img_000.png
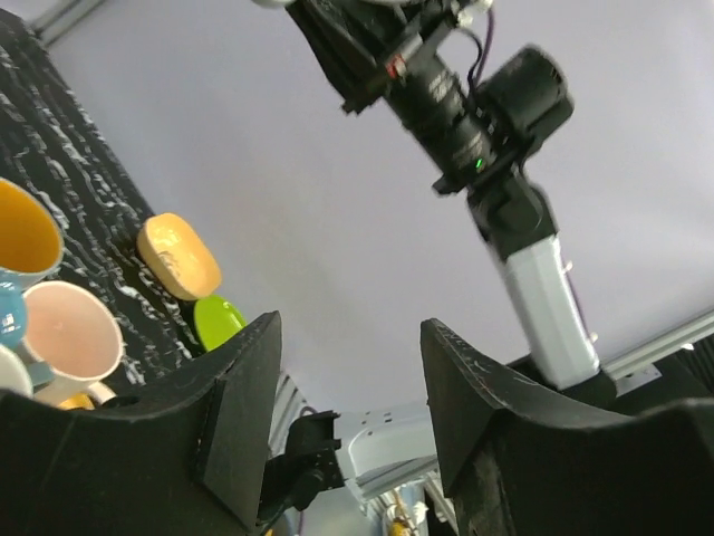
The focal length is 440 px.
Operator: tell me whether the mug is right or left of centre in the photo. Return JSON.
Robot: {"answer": "left"}
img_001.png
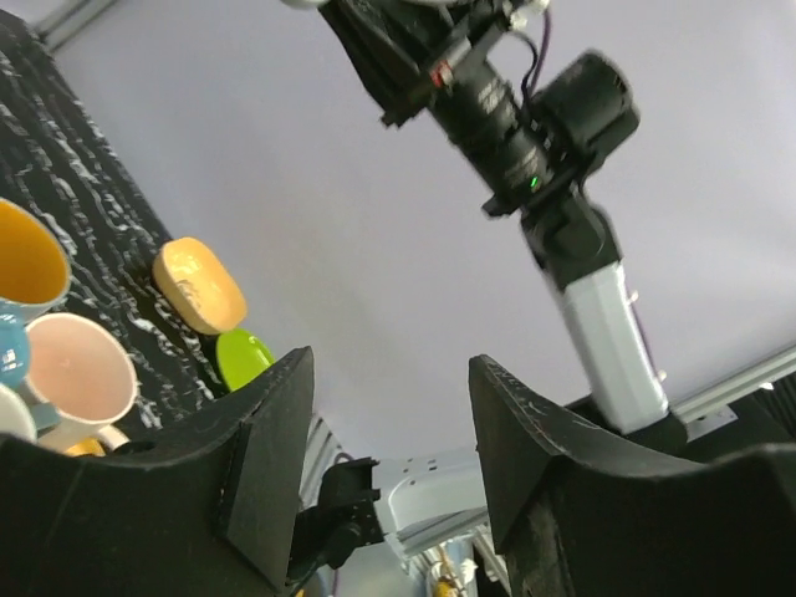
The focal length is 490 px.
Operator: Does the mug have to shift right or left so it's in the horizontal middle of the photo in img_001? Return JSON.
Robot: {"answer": "right"}
